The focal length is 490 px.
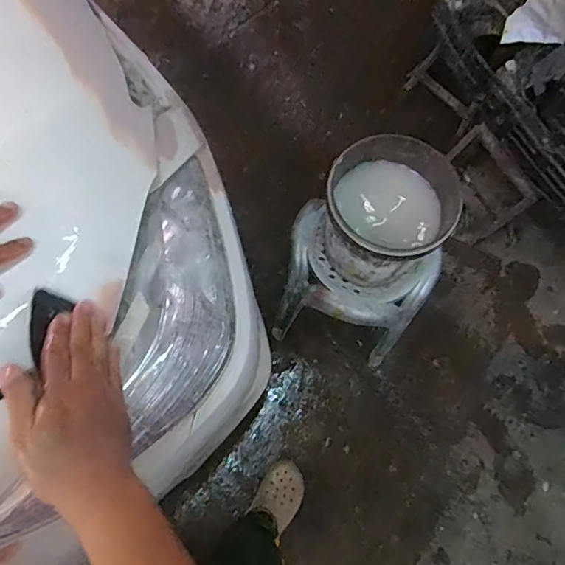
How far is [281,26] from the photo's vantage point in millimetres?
1842

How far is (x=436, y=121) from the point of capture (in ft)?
5.394

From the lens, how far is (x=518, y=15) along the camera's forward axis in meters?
1.285

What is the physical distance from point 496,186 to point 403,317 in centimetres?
71.3

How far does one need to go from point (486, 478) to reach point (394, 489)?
0.252 meters

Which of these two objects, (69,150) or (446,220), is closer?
(69,150)

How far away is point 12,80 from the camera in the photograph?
541 mm

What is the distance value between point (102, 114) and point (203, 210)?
0.792ft

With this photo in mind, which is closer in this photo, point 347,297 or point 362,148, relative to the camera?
point 362,148

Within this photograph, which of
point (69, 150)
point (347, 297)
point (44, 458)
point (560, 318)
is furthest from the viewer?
point (560, 318)

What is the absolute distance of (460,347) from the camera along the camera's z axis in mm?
1501

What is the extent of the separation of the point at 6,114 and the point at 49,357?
0.279 meters

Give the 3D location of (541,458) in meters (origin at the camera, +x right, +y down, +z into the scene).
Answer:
(0.737, 0.500, 1.387)

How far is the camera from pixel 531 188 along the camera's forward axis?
4.564 feet

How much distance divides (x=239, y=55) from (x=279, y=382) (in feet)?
4.015

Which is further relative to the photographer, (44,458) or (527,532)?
(527,532)

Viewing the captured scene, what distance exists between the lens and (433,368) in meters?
1.525

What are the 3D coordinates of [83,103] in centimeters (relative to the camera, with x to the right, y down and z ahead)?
(-23.5, -21.1, 57.7)

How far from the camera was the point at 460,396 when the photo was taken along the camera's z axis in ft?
4.843

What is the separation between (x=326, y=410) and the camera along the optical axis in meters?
1.426

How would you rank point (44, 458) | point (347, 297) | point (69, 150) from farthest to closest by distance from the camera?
point (347, 297) → point (69, 150) → point (44, 458)

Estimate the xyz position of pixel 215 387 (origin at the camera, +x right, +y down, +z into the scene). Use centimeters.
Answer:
(-9.3, 14.7, 68.2)

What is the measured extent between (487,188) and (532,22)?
0.488 meters
